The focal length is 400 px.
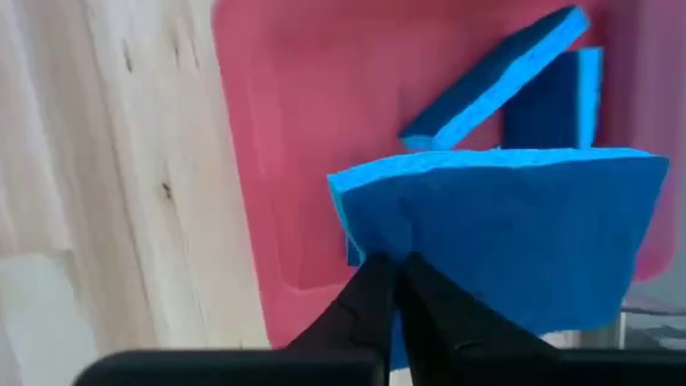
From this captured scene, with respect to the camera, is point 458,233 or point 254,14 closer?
point 458,233

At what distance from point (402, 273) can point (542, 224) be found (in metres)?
0.045

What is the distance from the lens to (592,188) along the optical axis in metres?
0.107

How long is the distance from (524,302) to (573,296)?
16 mm

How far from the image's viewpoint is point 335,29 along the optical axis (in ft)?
0.821

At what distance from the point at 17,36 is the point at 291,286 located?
241 mm

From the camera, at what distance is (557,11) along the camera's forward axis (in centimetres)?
23.3

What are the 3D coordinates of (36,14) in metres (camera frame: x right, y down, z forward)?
(-0.200, -0.116, 0.264)

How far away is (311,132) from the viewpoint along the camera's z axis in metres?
0.266

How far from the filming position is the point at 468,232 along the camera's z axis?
0.104 metres

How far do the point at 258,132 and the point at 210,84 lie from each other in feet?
0.179

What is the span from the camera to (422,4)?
0.254m

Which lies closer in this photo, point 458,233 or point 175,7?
point 458,233

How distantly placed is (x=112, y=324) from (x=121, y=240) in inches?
2.42

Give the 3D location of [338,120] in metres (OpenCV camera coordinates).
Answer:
(-0.003, -0.048, 0.264)

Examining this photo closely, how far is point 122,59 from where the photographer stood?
0.275 m

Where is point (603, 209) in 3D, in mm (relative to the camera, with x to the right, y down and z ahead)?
(74, 5, 109)

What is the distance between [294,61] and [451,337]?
0.225 m

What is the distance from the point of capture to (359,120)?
265 millimetres

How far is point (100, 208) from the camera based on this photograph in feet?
0.917

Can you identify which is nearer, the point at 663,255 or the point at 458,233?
the point at 458,233
